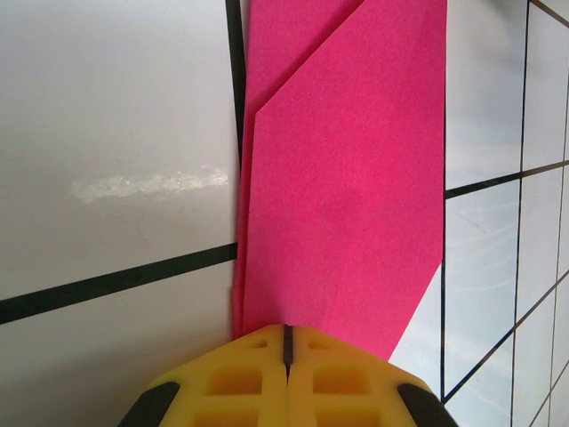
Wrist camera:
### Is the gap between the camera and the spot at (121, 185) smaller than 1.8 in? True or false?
False

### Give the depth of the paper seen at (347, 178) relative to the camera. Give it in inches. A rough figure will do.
Approx. 4 in

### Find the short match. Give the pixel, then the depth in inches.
I can't see the short match here.

